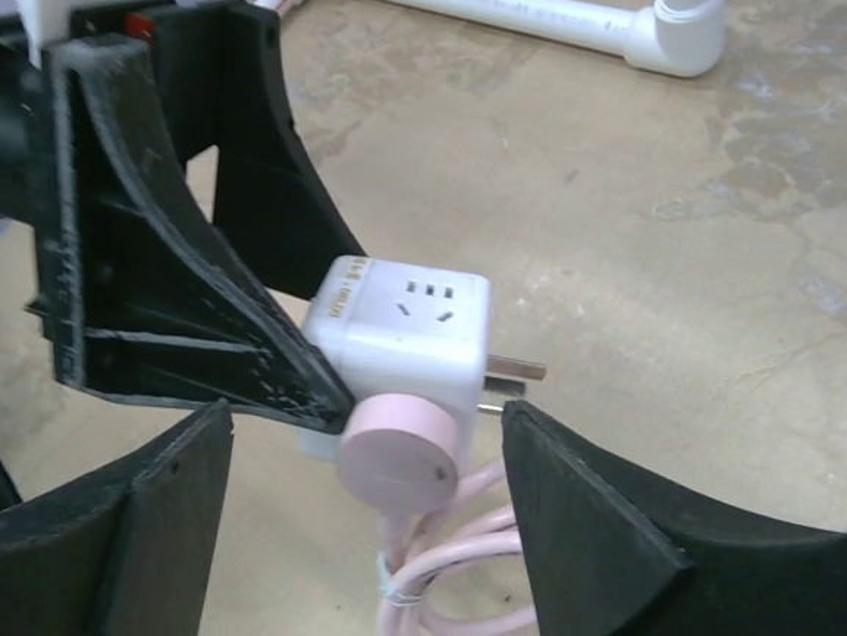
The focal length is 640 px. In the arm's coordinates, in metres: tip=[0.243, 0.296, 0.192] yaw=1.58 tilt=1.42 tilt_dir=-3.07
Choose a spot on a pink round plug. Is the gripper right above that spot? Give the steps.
Pink round plug: at (401, 436)
Spot straight below the gripper: (430, 458)
Offset right in the image ≈ -0.005 m
Offset up in the image ≈ 0.005 m
Image right, in the arm's axes = (cos(yaw), sin(yaw)) = (cos(1.58), sin(1.58)) = (-0.009, 1.000)
Image up, in the arm's axes = (-sin(yaw), cos(yaw)) = (-1.000, -0.009)
Move = offset right × image right + offset up × image up = -0.005 × (-0.009, 1.000) + 0.005 × (-1.000, -0.009) = (-0.005, -0.005) m
Goal = tip + move = (0.243, 0.296) + (-0.005, -0.005) = (0.238, 0.291) m
Length of the move = √((-0.005)² + (-0.005)²) = 0.007 m
Lined up (within 0.02 m)? 0.007 < 0.02, so yes
